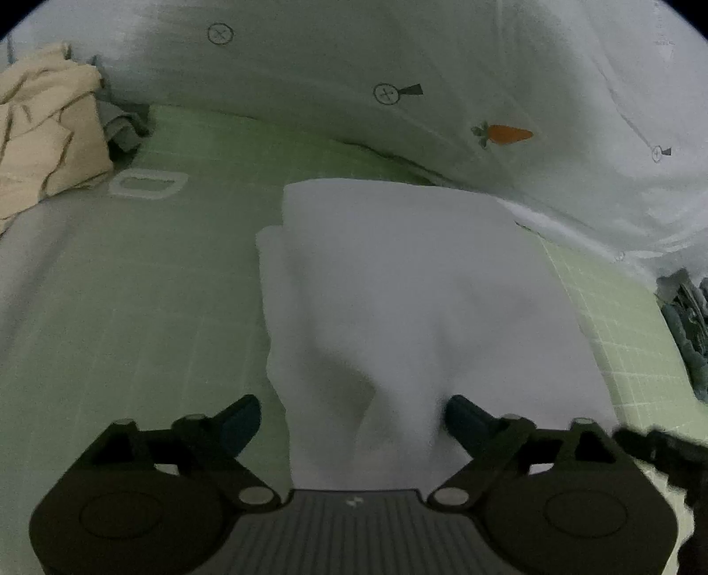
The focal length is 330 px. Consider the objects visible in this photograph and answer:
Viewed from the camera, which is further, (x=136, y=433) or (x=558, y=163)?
(x=558, y=163)

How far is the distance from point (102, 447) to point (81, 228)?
26.9 cm

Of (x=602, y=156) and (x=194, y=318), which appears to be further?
(x=602, y=156)

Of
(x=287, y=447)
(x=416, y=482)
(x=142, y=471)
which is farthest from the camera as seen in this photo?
(x=287, y=447)

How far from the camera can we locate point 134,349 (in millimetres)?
182

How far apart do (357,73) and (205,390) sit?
0.319m

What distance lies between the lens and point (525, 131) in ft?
1.010

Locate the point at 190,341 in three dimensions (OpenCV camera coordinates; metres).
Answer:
(-0.104, 0.017, 0.196)

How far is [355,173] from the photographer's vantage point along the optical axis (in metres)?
0.372

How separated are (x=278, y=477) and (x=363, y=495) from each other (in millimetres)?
124

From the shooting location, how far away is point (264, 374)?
0.648 feet

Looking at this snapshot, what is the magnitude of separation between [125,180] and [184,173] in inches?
2.95

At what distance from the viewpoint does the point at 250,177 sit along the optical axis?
31.4 cm

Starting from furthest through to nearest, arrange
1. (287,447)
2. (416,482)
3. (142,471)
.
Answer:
(287,447), (416,482), (142,471)

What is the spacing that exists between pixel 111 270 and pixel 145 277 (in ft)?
0.112

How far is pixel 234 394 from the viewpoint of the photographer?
185mm

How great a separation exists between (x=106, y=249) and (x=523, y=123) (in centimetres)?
44.5

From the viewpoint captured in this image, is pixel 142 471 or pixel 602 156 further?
pixel 602 156

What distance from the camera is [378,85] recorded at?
28.2cm

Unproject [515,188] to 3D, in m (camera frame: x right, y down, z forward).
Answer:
(0.229, -0.177, 0.397)

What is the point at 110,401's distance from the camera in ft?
0.517

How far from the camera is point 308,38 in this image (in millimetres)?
230

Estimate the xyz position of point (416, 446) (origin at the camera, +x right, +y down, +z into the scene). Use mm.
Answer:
(26, 52, 123)
